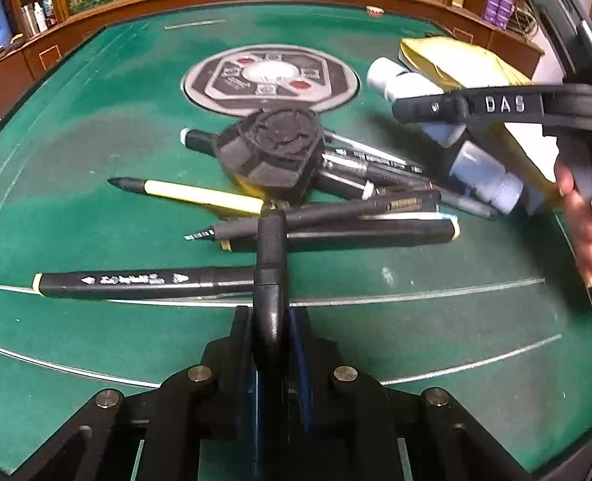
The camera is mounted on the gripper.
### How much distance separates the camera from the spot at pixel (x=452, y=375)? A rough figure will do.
~13 cm

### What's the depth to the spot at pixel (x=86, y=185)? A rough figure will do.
~19 cm

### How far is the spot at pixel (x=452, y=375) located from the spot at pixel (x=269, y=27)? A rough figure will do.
~52 cm

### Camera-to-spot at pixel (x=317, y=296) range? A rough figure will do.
~16 cm

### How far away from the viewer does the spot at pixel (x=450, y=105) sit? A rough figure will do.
~14 cm

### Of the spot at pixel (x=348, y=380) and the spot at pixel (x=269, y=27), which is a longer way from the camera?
the spot at pixel (x=269, y=27)

